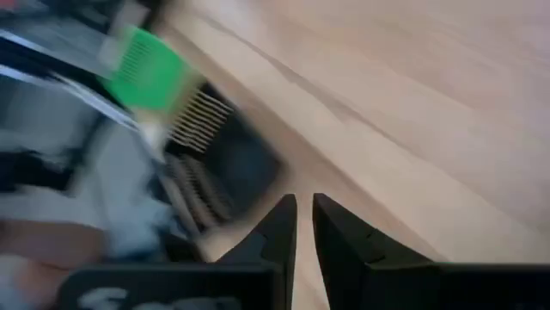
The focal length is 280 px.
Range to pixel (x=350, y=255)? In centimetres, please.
About 6.6 cm.

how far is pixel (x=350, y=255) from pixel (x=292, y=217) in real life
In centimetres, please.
About 2.2 cm.

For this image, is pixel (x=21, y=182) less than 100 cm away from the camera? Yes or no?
Yes.

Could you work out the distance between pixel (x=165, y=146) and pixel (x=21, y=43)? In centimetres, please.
About 33.6 cm.

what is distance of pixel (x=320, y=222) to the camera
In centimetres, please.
About 8.9 cm.

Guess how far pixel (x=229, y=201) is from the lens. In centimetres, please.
About 32.7 cm.

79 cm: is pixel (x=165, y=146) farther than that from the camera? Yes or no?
No.

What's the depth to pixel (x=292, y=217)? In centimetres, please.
About 8.3 cm.

